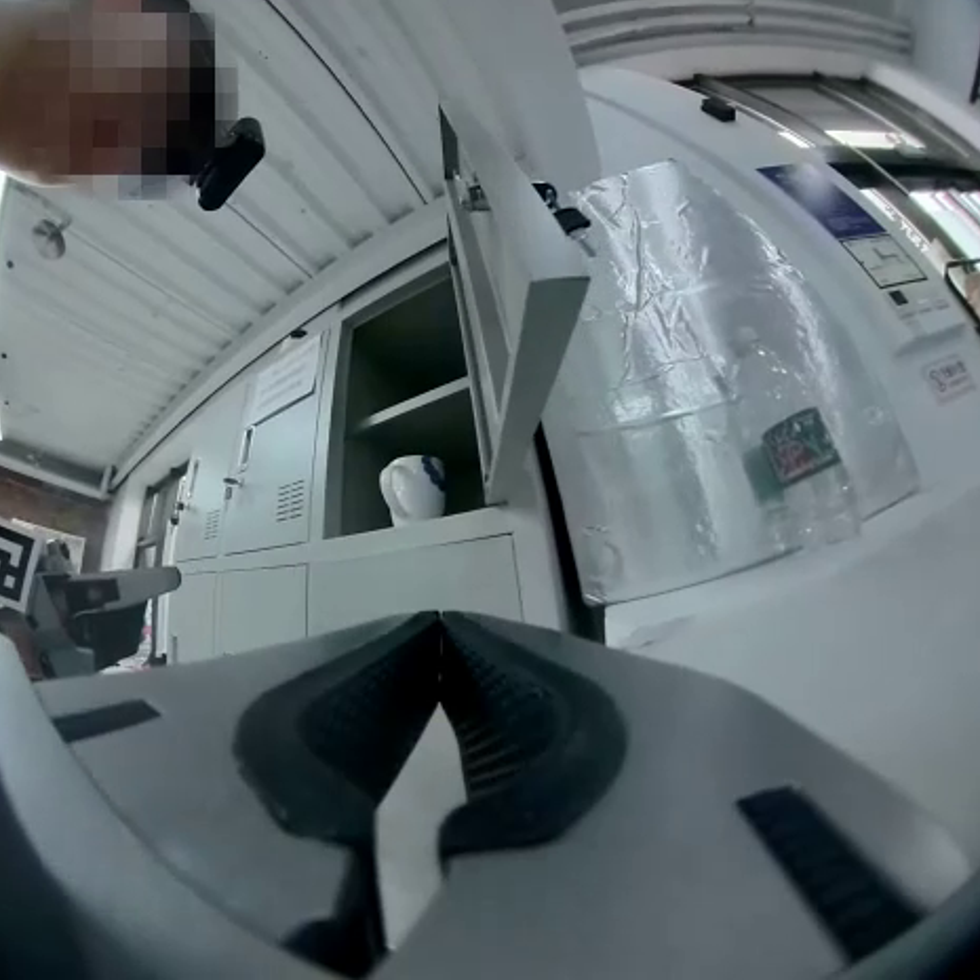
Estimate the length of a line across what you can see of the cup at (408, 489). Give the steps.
True size ≈ 7.6 cm
Edges: (382, 492), (443, 487)
Apparent size = √((443 − 382)² + (492 − 487)²) = 61 px
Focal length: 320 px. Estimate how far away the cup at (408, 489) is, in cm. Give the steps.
Depth = focal length × true size ÷ apparent size = 320 × 7.6 ÷ 61 = 39.9 cm
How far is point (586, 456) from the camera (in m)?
0.35
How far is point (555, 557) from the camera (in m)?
0.30
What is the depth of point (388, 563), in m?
0.35
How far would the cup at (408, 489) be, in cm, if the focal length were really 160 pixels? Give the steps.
Depth = focal length × true size ÷ apparent size = 160 × 7.6 ÷ 61 = 19.9 cm
